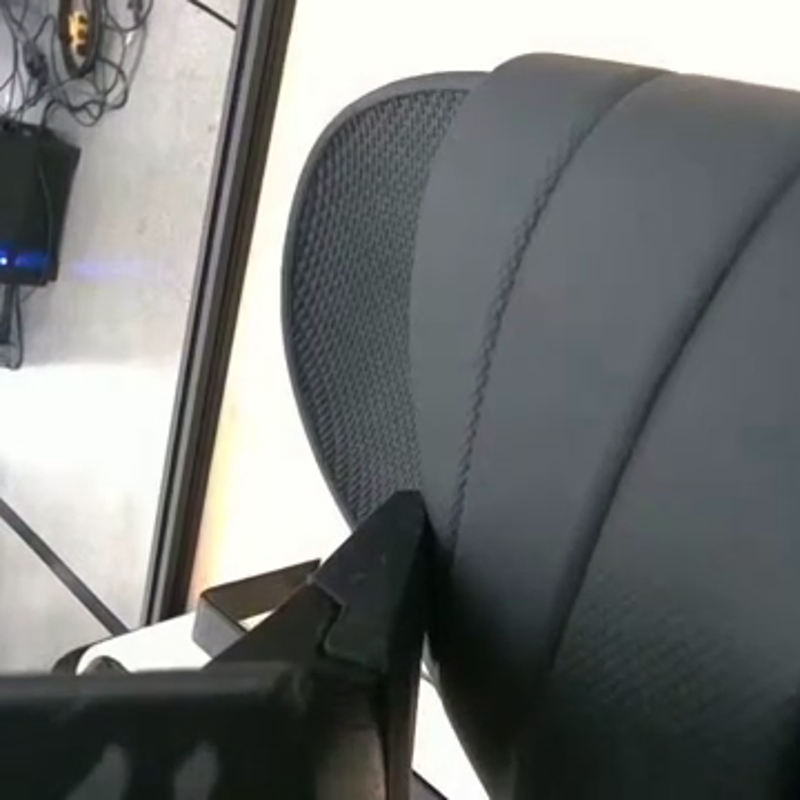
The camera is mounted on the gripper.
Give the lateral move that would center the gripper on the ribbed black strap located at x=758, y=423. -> right by 2 centimeters
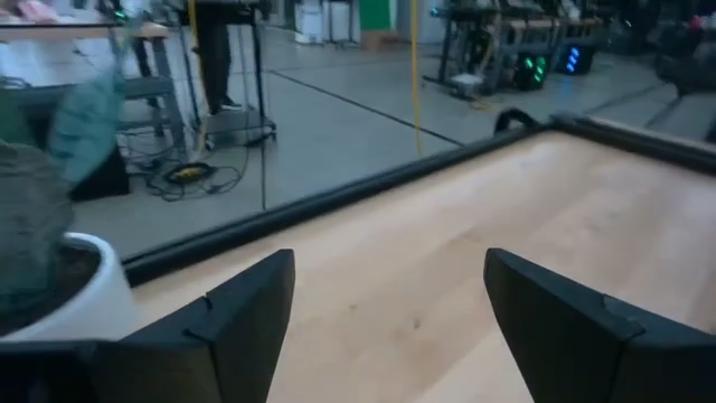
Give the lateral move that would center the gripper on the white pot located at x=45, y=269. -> left by 17 centimeters
